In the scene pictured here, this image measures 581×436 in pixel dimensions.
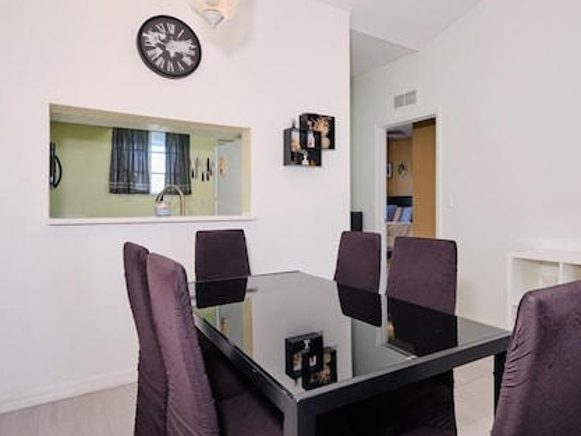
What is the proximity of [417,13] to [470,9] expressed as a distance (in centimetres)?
51

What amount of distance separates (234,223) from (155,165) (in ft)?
4.69

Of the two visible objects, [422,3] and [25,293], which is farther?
[422,3]

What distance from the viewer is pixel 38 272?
99.7 inches

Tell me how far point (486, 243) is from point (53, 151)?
3977 millimetres

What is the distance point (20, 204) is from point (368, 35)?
3210mm

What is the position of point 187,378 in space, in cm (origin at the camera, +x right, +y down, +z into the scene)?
(-24, 37, 100)

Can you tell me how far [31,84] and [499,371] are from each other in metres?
2.80

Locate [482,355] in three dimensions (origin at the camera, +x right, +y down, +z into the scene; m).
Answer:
(0.59, 0.42, 1.19)

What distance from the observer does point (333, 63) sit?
3492 millimetres

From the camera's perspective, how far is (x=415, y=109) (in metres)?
4.24

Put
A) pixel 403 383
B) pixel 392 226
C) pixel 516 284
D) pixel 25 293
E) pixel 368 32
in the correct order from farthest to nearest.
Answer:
pixel 392 226 > pixel 368 32 > pixel 516 284 > pixel 25 293 > pixel 403 383

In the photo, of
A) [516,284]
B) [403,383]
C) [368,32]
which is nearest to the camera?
[403,383]

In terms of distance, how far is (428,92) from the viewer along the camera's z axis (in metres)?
4.09

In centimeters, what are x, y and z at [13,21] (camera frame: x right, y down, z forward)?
(-158, -114, 241)

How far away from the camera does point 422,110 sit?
4159mm

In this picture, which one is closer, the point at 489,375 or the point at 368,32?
the point at 489,375

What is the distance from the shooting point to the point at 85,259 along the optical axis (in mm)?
2650

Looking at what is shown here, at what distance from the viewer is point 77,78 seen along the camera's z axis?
2.57 meters

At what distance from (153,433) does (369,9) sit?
3609mm

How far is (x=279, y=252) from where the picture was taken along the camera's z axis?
3307 millimetres

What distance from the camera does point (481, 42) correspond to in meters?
3.50
